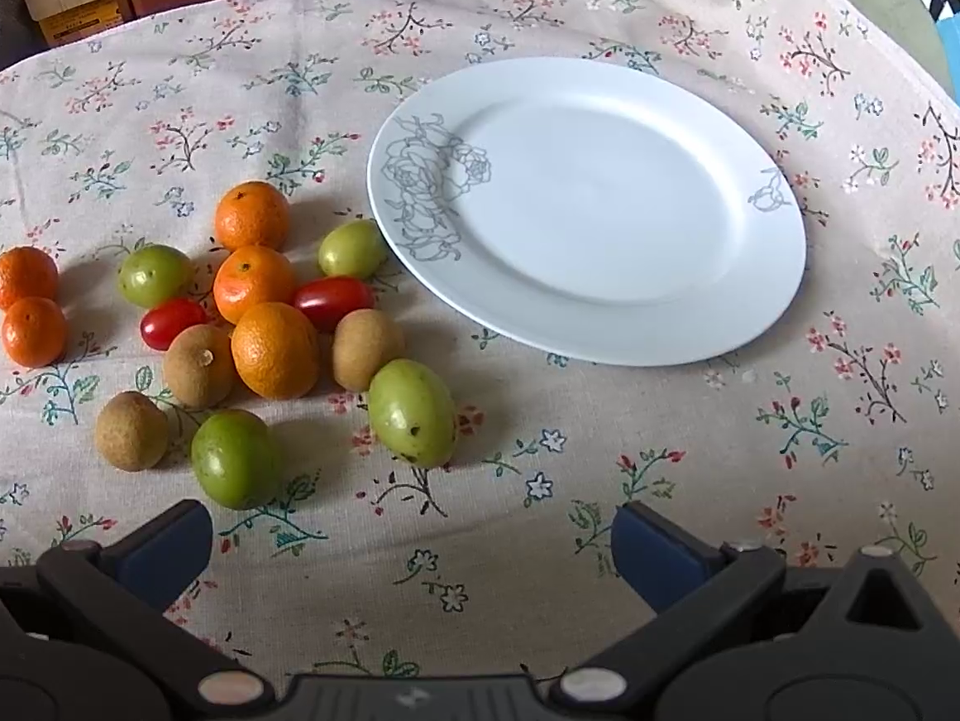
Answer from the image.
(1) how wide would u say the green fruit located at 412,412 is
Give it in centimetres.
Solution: roughly 2.8 centimetres
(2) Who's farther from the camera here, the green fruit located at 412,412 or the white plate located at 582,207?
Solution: the white plate
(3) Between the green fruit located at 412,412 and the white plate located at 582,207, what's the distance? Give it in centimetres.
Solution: roughly 13.5 centimetres
